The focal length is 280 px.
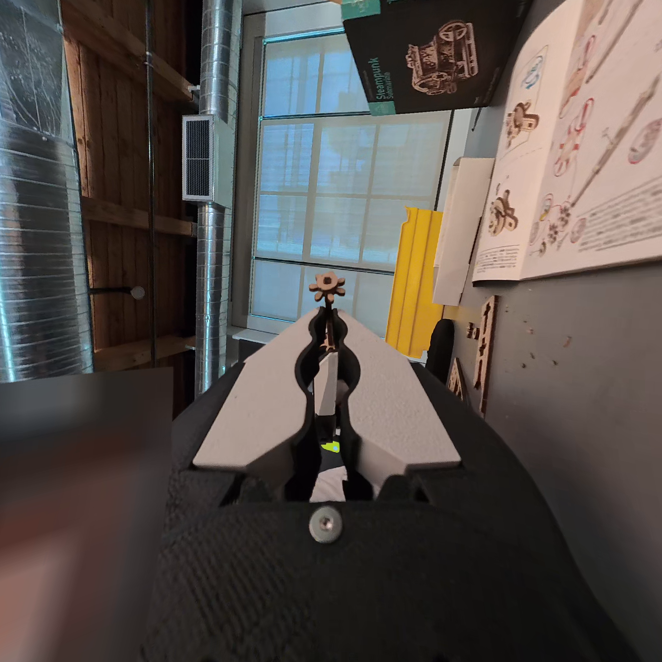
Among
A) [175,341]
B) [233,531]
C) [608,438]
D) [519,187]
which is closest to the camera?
[233,531]

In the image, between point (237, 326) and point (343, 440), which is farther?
point (237, 326)

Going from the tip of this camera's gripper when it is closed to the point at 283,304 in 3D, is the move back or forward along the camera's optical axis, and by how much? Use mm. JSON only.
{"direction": "forward", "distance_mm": 3269}

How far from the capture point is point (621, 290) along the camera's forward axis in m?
0.08

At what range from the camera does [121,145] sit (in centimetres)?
241.8

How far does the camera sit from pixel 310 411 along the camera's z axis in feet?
0.25

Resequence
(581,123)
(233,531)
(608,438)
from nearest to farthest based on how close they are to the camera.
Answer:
(233,531) < (608,438) < (581,123)

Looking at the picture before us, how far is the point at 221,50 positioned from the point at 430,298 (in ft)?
10.28

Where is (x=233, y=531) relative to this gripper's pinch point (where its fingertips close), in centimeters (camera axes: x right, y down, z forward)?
(-1.6, 4.9, -10.4)

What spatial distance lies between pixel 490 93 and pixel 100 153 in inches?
120.26

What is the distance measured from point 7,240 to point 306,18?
10.765ft

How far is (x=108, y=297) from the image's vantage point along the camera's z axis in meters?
2.53

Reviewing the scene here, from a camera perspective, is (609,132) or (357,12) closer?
(609,132)

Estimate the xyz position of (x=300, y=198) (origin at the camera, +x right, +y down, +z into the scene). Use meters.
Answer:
(-0.346, -1.503, 3.148)

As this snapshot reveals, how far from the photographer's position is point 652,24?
3.29 inches

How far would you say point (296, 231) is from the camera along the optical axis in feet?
10.59

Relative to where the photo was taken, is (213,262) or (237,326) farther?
(237,326)

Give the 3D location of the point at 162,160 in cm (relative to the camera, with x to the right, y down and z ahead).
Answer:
(-167.5, -169.9, 276.8)

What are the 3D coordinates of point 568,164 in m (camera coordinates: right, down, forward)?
(0.102, -0.072, 0.120)

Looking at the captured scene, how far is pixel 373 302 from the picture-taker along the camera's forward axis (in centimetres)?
308.6

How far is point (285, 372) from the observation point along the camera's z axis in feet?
0.30

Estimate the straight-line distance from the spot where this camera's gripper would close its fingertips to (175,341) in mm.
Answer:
3319

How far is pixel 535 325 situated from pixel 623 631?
102 mm

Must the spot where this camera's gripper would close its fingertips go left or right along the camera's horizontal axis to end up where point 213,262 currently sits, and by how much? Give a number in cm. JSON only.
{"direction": "left", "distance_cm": 114.6}

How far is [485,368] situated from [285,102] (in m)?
3.83

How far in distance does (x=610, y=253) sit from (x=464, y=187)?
0.875 feet

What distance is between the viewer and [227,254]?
9.253 ft
